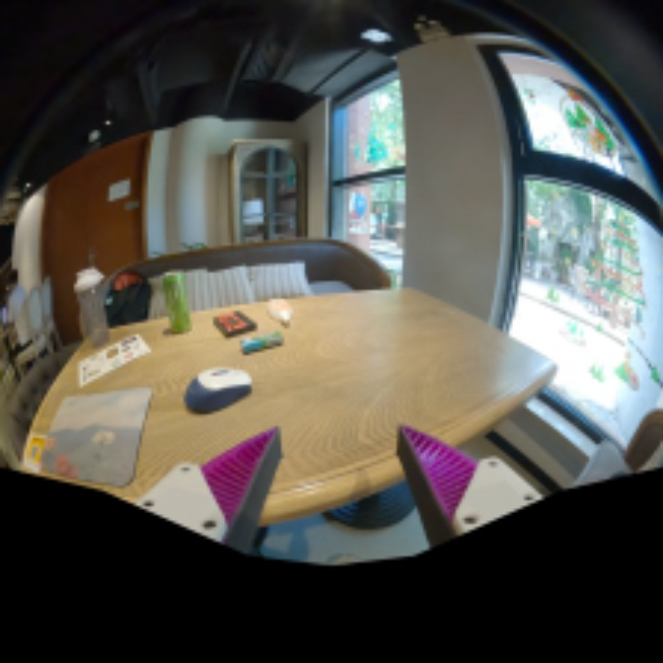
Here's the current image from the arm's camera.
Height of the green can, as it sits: 148 mm
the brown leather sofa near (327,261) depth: 1714 mm
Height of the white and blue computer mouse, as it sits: 33 mm
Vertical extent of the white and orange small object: 22 mm
